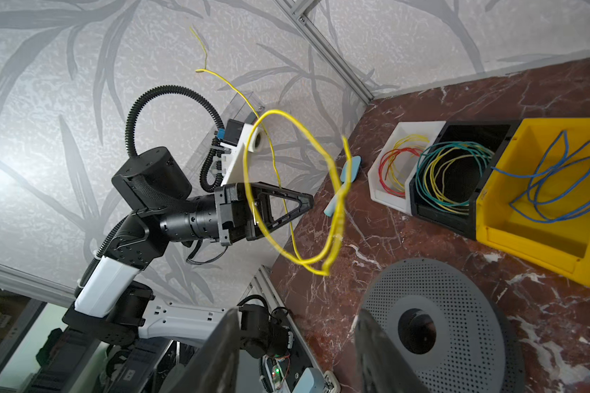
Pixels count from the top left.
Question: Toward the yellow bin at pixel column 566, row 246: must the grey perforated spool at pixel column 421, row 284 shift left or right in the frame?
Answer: right

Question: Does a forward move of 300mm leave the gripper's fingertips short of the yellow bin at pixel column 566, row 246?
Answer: No.

